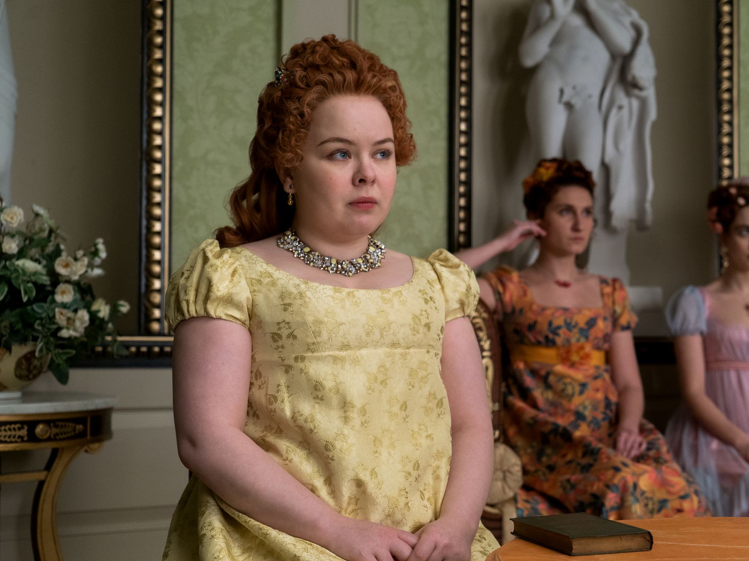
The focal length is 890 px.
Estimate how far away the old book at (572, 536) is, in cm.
128.8
